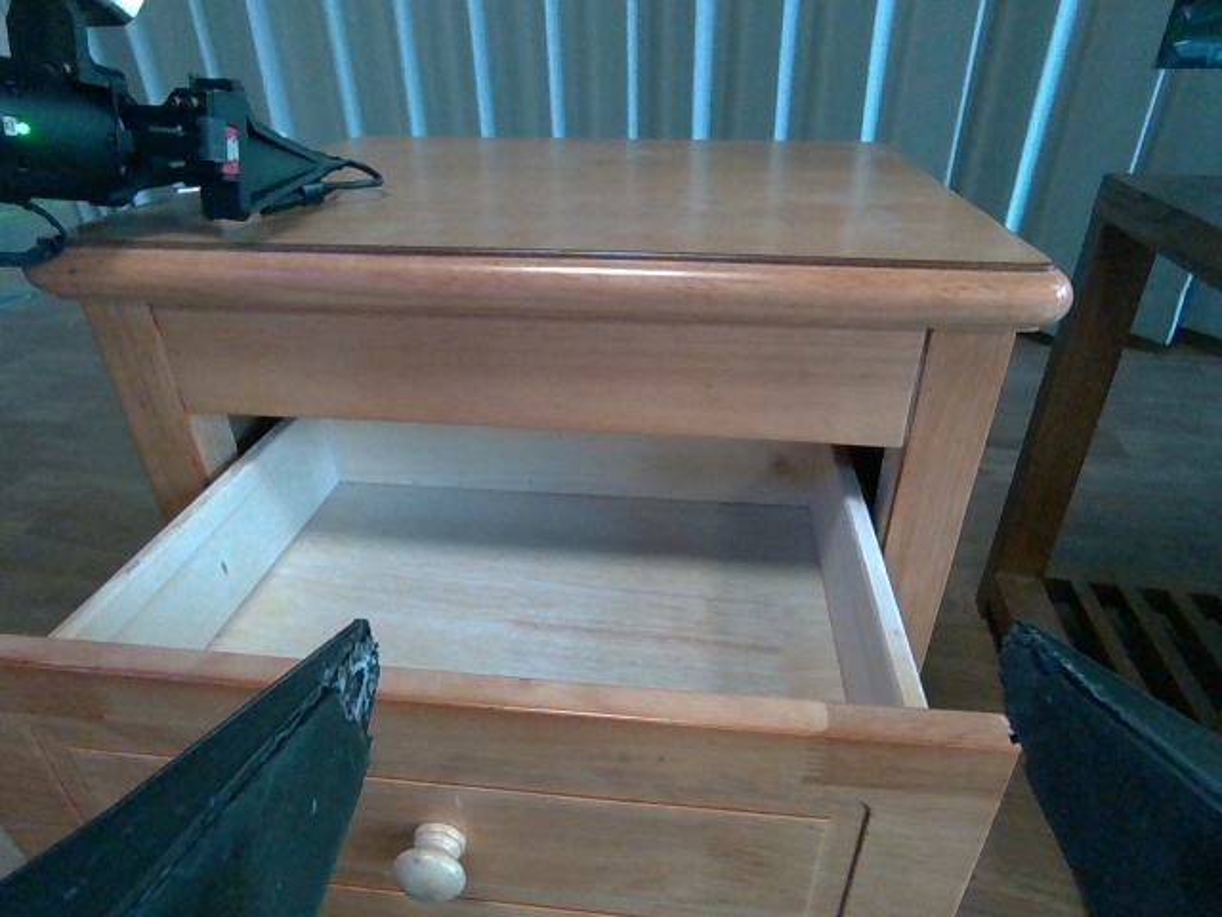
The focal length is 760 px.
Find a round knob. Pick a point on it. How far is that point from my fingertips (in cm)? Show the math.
Where the fingertips would meet: pixel (671, 638), depth ≈ 10.0 cm
Round knob: pixel (430, 874), depth ≈ 25.6 cm
Ahead = object depth − fingertip depth = 25.6 − 10.0 = 15.6 cm
Right of the fingertips ≈ -6.9 cm
Down from the fingertips ≈ 11.5 cm
Straight-line distance = √(ahead² + right² + down²) = √(15.6² + (-6.9)² + 11.5²) = 20.6 cm
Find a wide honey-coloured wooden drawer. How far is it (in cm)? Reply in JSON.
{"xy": [638, 744], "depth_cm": 23.7}
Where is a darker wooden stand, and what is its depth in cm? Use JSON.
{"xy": [1156, 635], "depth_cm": 75.8}
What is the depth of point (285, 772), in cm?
7.8
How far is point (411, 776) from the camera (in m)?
0.258
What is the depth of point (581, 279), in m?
0.330
